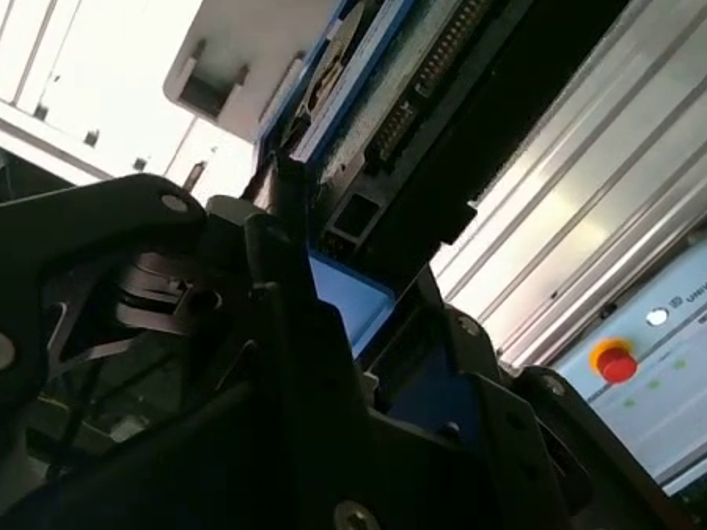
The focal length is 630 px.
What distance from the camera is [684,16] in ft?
1.447

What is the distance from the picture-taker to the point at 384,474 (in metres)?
0.073

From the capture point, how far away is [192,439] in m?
0.072

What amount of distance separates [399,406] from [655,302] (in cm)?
46.1

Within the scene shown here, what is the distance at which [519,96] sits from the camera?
0.377 ft

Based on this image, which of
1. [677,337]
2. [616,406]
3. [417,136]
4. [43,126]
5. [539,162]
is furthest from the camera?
[616,406]

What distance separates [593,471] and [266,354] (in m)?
0.062

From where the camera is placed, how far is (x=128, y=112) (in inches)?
17.53

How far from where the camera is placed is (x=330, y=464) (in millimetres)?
70

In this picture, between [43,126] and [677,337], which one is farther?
[677,337]

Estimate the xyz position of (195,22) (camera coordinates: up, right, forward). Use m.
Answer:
(0.163, -0.106, 0.409)

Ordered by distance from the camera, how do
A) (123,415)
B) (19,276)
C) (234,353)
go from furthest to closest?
(123,415)
(234,353)
(19,276)

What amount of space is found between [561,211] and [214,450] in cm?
48.4

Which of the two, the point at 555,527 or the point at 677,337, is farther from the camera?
the point at 677,337

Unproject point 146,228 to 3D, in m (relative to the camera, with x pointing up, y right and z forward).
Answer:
(0.006, -0.033, 0.096)

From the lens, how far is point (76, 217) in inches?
3.52

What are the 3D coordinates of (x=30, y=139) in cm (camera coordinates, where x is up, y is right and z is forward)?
(9.6, -24.5, 45.2)

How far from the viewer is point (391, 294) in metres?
0.129

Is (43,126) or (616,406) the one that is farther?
(616,406)

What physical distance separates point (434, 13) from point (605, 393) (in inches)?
20.65

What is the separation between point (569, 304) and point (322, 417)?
526 mm

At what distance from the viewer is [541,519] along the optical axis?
0.263 feet
